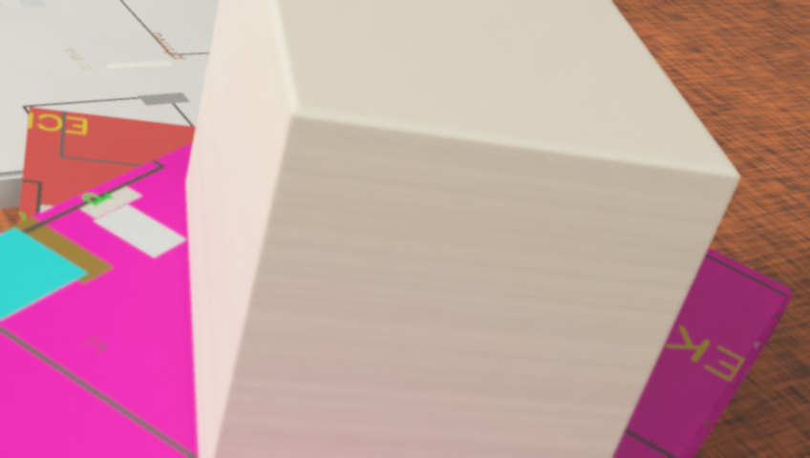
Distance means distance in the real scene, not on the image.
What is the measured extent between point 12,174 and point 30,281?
9.6 cm

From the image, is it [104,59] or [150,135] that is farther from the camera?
[104,59]

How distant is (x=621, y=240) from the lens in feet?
0.536

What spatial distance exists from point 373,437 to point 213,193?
0.178ft

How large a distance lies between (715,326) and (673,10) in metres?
0.327

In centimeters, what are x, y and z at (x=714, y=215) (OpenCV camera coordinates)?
(4.1, -0.2, 16.4)

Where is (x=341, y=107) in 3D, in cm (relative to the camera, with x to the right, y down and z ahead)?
(-0.8, -1.5, 14.7)

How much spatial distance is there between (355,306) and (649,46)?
0.374 m

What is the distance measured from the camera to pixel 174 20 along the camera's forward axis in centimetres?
39.5

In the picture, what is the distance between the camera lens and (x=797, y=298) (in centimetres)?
36.5

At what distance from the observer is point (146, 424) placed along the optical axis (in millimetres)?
191

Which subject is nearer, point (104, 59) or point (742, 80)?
point (104, 59)

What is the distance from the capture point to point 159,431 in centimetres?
19.1

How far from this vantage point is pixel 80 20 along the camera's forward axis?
14.90 inches

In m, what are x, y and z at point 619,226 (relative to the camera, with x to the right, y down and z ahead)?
(0.028, 0.000, 0.162)

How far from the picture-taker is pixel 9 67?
1.127 feet

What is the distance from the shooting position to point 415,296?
0.534ft

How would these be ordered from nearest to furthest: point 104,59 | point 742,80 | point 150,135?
1. point 150,135
2. point 104,59
3. point 742,80

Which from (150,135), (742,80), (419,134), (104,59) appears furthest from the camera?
(742,80)

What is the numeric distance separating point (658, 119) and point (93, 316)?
0.333ft

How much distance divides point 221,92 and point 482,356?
7.2 centimetres

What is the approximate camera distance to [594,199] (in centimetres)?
15.9
